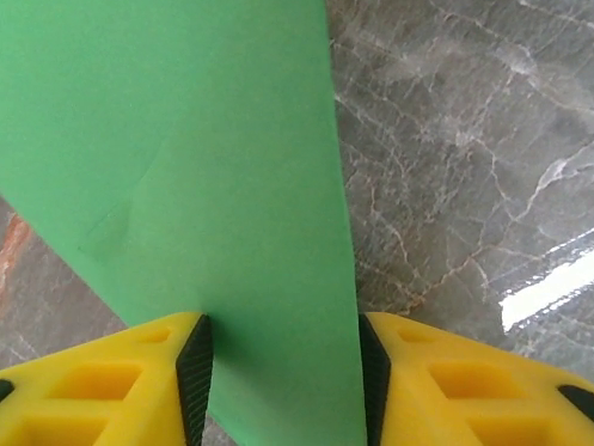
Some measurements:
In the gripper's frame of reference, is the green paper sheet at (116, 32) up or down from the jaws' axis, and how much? Seen from the wrist camera, the green paper sheet sits off the gripper axis vertically, at 53 millimetres up.
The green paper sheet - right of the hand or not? No
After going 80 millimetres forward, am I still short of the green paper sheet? No
